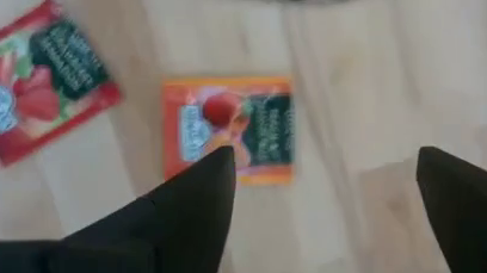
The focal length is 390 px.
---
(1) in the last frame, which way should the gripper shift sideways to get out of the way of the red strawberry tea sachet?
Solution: Right
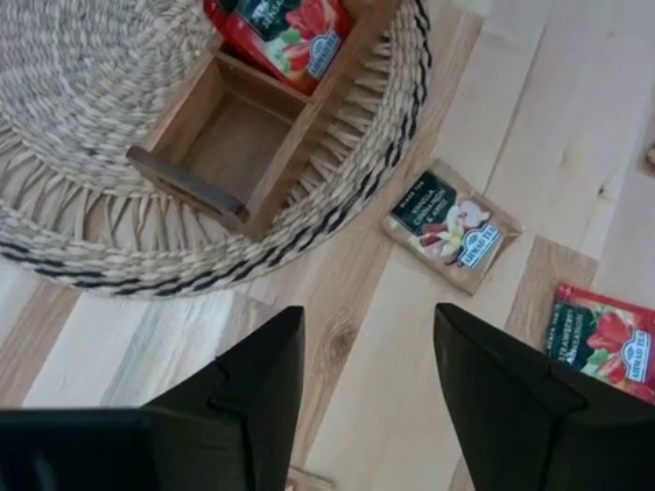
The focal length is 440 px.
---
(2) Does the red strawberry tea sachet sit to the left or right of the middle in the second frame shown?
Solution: Right
